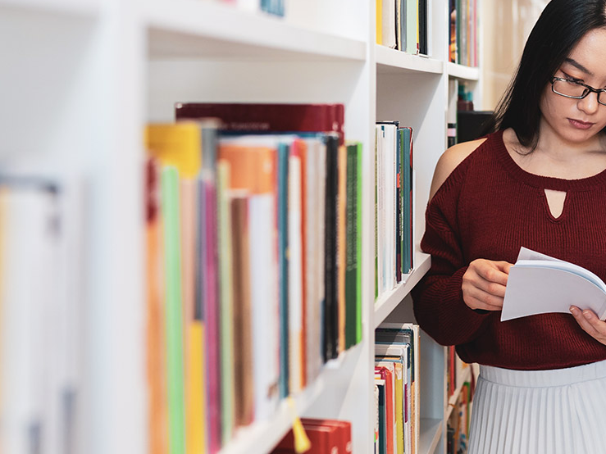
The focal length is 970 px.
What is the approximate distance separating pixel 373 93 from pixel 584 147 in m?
0.76

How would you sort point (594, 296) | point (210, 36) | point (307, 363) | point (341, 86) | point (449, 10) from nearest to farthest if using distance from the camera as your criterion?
point (210, 36), point (307, 363), point (341, 86), point (594, 296), point (449, 10)

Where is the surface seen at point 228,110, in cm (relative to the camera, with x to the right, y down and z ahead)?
(-9, -14, 120)

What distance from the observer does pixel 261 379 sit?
872 millimetres

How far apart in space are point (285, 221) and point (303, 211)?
5 centimetres

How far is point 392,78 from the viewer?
2084mm

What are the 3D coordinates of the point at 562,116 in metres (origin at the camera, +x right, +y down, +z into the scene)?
(0.48, -0.20, 1.81)

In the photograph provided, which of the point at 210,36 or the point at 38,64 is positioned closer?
the point at 38,64

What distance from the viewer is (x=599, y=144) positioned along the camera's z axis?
1940mm

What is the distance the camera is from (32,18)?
55 centimetres

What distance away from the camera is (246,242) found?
832mm

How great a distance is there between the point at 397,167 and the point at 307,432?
635mm

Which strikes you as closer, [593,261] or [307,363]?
[307,363]

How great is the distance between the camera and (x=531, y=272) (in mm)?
1464

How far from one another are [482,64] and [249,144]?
2.11 metres

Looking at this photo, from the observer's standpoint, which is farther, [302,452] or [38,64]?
[302,452]

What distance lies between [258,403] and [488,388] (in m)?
1.13

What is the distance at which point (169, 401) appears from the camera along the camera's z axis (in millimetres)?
702

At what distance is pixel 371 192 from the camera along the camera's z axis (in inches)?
52.1

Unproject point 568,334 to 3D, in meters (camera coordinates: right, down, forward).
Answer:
(0.49, 0.20, 1.79)

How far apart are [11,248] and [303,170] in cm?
49

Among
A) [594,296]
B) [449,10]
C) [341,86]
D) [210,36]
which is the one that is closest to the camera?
[210,36]

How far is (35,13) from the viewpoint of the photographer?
1.78ft
